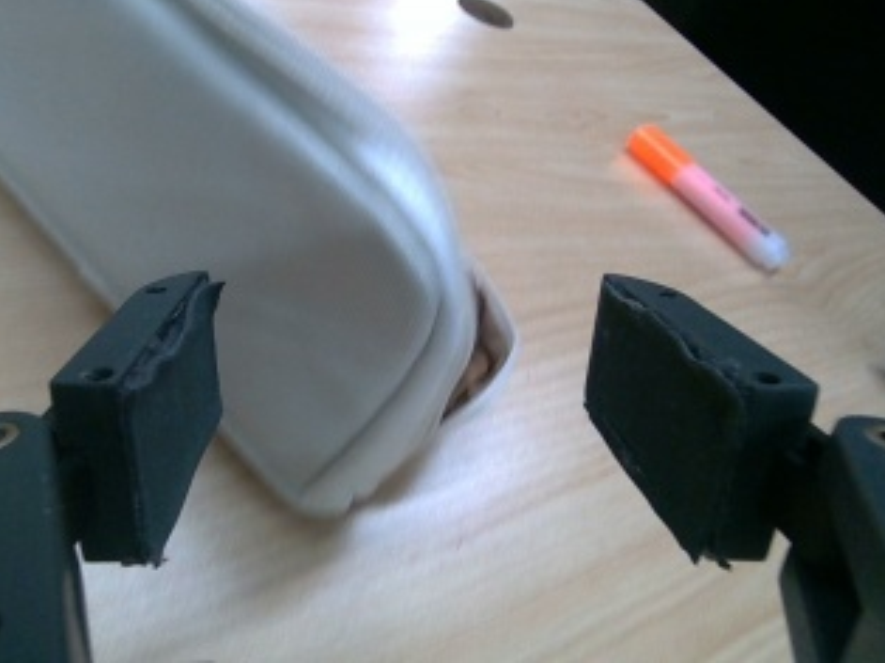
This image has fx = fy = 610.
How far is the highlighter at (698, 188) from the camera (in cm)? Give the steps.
Physical size: about 12.2 cm
Opposite edges: (634, 131), (782, 263)
Apparent size = sqrt((782 - 634)^2 + (263 - 131)^2) = 198 px
Distance from the camera = focal length * physical size / apparent size = 610 * 12.2 / 198 = 37.6 cm
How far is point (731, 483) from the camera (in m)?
0.075
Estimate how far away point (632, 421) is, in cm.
9.4
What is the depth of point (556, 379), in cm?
26.1
